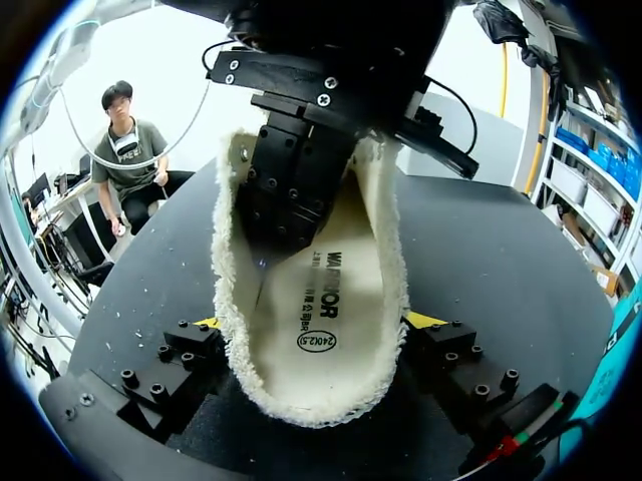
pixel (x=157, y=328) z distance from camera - 105 millimetres
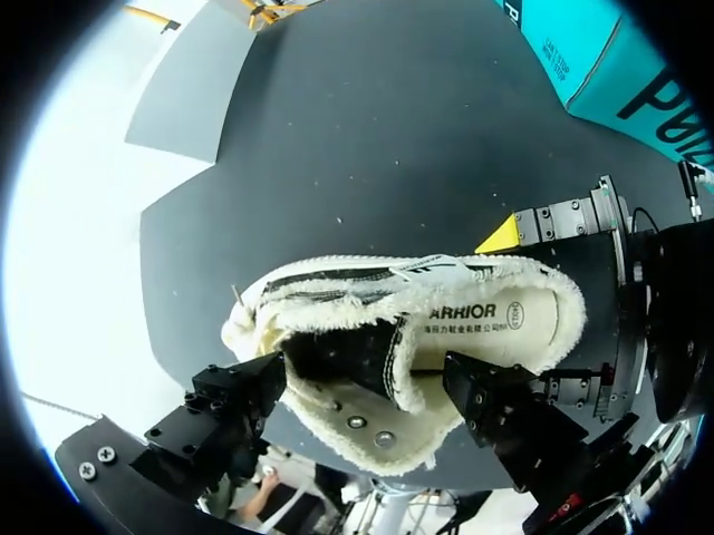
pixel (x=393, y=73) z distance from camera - 158 millimetres
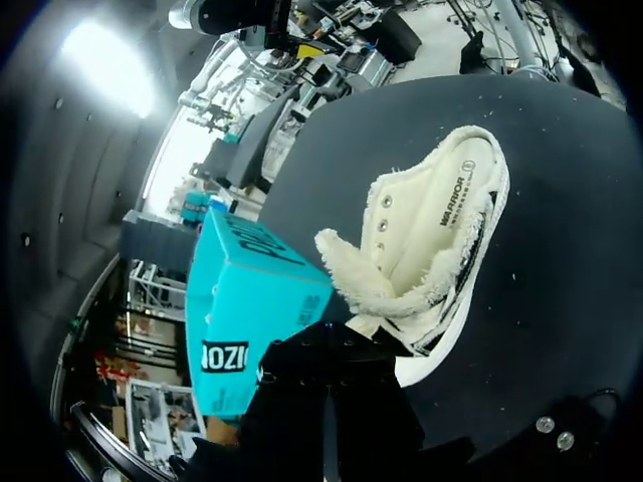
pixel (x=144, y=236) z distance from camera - 1165 millimetres
